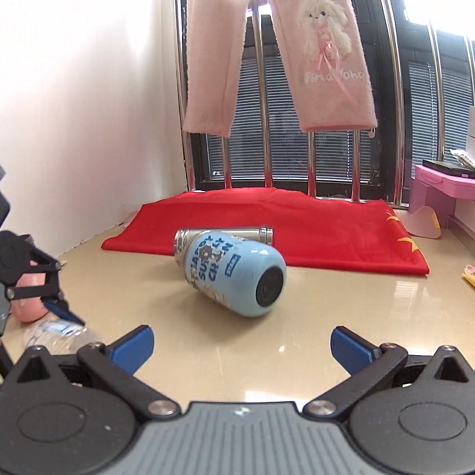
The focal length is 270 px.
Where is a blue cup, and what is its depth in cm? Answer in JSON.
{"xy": [235, 272], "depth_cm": 26.9}
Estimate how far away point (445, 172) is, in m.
0.47
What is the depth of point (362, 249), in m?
0.45
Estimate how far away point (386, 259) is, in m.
0.39
